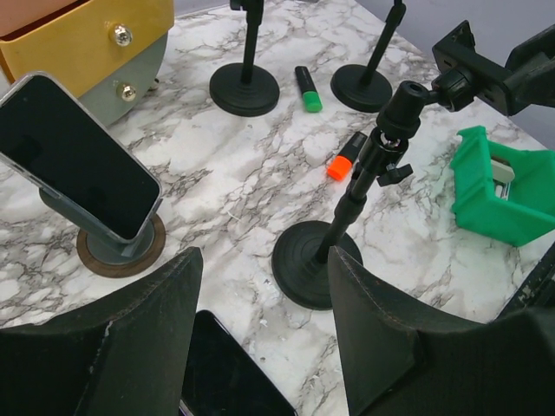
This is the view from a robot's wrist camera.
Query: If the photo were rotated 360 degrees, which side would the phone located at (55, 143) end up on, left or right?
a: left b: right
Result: a: left
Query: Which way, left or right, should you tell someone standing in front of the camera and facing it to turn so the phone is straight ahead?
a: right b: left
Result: a: right
